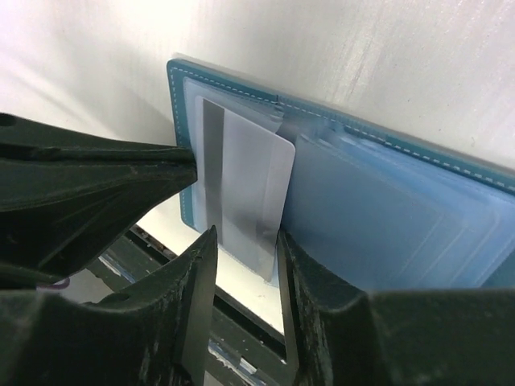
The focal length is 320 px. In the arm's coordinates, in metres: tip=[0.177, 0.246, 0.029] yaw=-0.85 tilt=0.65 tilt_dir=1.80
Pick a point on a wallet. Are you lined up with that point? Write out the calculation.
Wallet: pixel (396, 211)
Where the gripper would land, going straight down: (263, 220)
Gap right in the image: about 0.057 m
Gap up in the image: about 0.026 m
Image right, in the arm's axes = (cos(yaw), sin(yaw)) = (cos(-0.85), sin(-0.85)) = (0.660, -0.751)
Image up, in the arm's axes = (-sin(yaw), cos(yaw)) = (0.751, 0.660)
Move = gap right * image right + gap up * image up = 0.057 * (0.660, -0.751) + 0.026 * (0.751, 0.660) = (0.057, -0.026) m
Goal = tip + move = (0.177, 0.246) + (0.057, -0.026) = (0.234, 0.220) m
Length of the move = sqrt(0.057^2 + (-0.026)^2) = 0.063 m
Lined up (within 0.02 m)? 0.063 >= 0.02, so no
